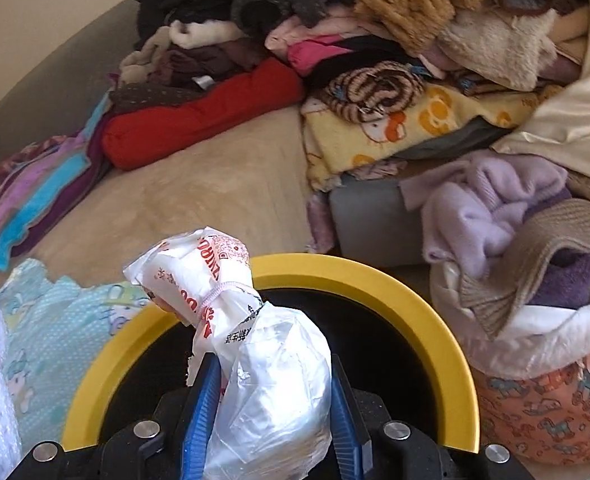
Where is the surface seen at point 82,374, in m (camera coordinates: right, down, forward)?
(-0.202, 0.123, 0.264)

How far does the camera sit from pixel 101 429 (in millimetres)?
195

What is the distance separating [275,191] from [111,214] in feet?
1.042

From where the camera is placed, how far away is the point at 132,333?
0.251 meters

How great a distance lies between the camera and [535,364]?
0.303m

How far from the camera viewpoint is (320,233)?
0.821 m

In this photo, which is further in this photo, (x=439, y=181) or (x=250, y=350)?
(x=439, y=181)

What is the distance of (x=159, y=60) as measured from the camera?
0.781 m

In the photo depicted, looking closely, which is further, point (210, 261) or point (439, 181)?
point (439, 181)

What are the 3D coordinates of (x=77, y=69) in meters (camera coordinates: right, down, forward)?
(-1.021, -0.870, 1.278)

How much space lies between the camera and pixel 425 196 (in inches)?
25.55

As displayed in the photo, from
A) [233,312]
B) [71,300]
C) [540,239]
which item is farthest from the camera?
[71,300]

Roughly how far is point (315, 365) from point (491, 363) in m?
0.357

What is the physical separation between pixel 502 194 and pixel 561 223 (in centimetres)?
10.5

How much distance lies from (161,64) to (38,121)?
1239 millimetres

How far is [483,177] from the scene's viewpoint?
44.4 cm

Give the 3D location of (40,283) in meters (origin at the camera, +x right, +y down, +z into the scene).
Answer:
(-0.438, 0.062, 0.471)

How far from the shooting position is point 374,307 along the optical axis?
22.8 cm

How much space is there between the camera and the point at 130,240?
466 mm

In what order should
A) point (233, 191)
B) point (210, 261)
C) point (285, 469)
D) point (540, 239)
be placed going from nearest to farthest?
1. point (285, 469)
2. point (210, 261)
3. point (540, 239)
4. point (233, 191)

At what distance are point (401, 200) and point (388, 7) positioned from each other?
0.407 m

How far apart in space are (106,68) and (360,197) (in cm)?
131.2
